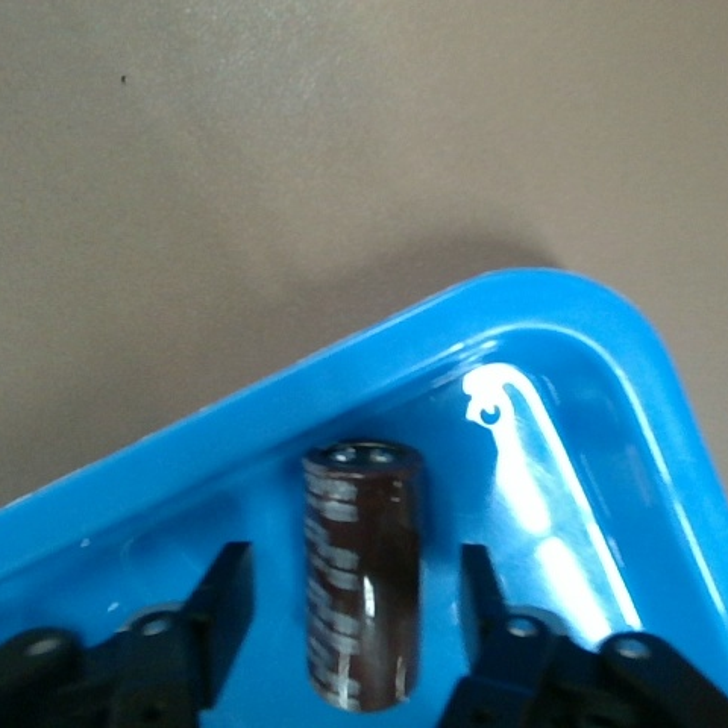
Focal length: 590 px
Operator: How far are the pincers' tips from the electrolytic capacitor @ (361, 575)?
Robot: Approximately 0.039 m.
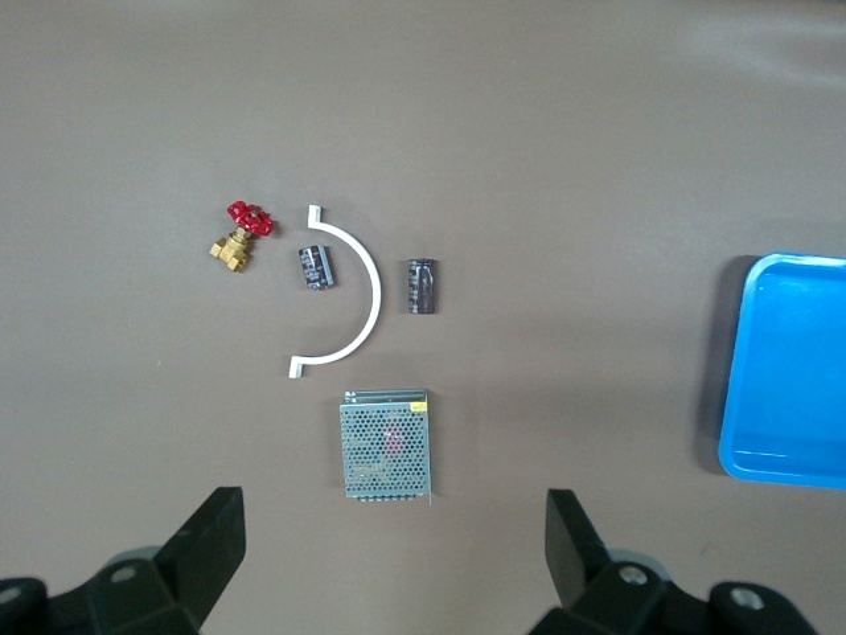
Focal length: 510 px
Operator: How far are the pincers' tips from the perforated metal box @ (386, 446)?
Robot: Approximately 0.431 m.
